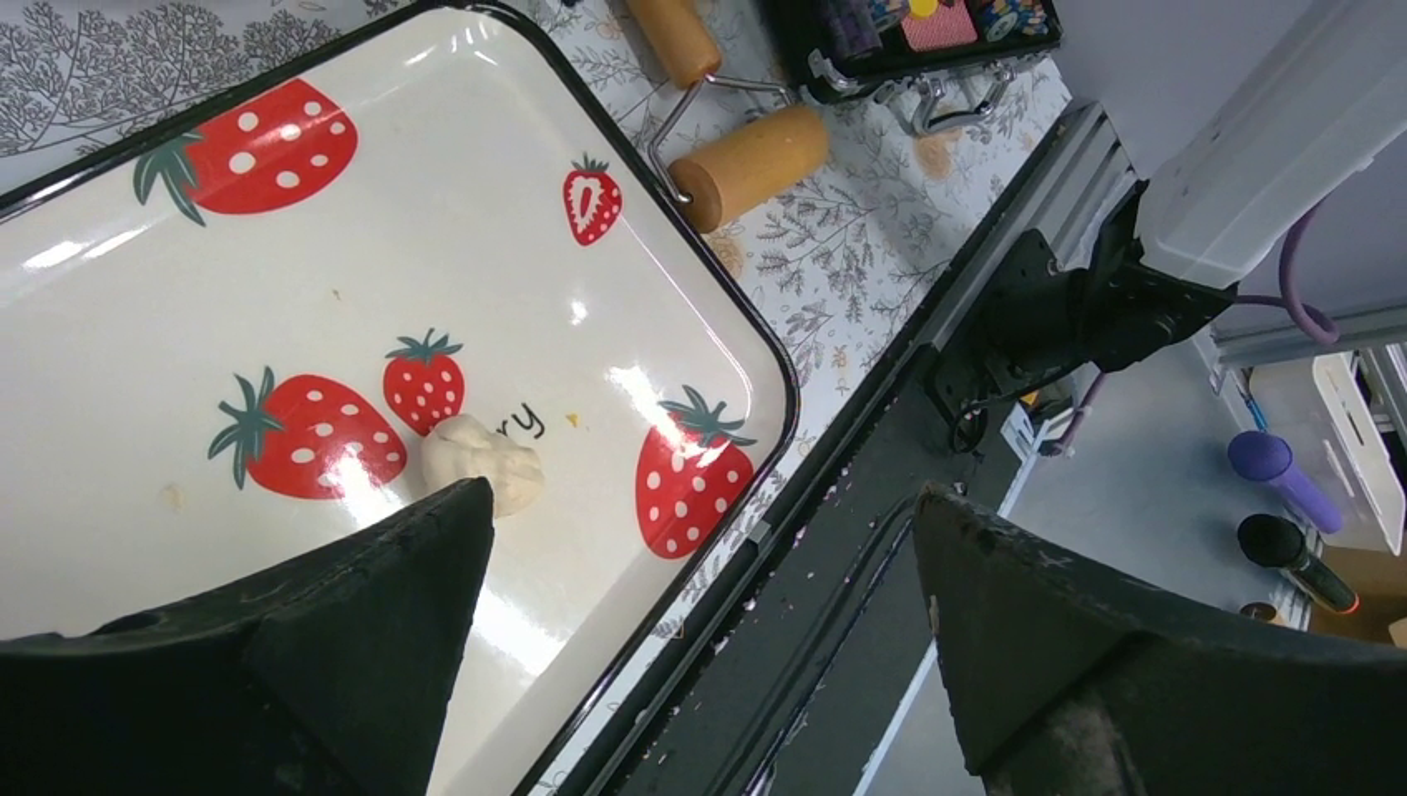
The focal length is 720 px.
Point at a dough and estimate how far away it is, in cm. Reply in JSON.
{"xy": [467, 451], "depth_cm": 26.6}
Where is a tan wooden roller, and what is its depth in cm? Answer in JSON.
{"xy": [745, 166], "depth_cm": 36.2}
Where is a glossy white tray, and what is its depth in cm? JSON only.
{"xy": [344, 214], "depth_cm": 28.4}
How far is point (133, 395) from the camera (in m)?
0.238
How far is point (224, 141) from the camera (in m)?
0.259
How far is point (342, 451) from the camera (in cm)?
27.1
